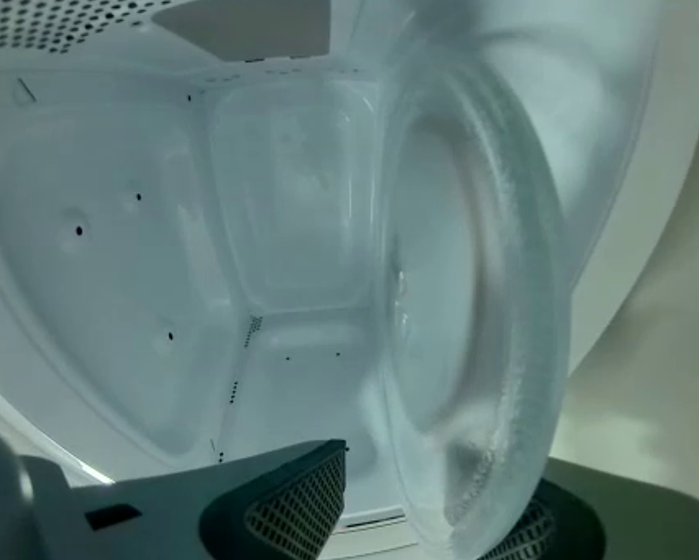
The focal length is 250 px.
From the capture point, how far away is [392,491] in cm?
15.4

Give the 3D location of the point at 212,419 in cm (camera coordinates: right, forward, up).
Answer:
(-13.3, 20.0, -12.2)

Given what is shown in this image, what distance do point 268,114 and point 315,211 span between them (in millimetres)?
109

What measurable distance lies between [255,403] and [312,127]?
0.930 feet

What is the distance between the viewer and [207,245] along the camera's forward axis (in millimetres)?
264

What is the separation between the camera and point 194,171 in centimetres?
23.2

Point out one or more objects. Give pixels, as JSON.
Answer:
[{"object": "clear glass turntable plate", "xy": [483, 317]}]

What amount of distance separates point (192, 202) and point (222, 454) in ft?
0.783

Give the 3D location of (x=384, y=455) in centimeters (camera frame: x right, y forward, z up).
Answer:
(2.6, 18.5, -15.6)

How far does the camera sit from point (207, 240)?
0.263m

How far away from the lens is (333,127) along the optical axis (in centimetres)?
23.6

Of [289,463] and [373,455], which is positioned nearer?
[289,463]

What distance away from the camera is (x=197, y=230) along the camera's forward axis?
25.1 centimetres

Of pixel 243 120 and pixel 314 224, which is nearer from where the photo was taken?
pixel 243 120

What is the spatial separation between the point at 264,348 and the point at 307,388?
0.084m

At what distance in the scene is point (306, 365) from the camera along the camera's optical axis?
0.303 m

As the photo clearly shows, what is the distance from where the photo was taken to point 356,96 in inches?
8.66

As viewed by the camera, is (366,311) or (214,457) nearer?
(214,457)
